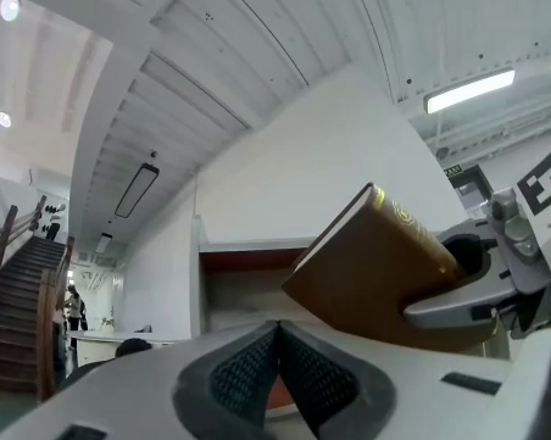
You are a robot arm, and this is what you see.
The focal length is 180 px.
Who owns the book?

I can't tell from the photo.

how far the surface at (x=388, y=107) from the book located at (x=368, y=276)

1235 millimeters

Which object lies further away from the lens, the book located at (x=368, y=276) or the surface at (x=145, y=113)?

the surface at (x=145, y=113)

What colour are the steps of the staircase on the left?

The steps are dark brown.

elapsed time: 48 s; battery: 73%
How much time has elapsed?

48 seconds

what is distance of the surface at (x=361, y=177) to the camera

935 millimeters

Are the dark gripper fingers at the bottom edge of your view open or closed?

The fingers at the bottom of the view look closed, with their tips together.

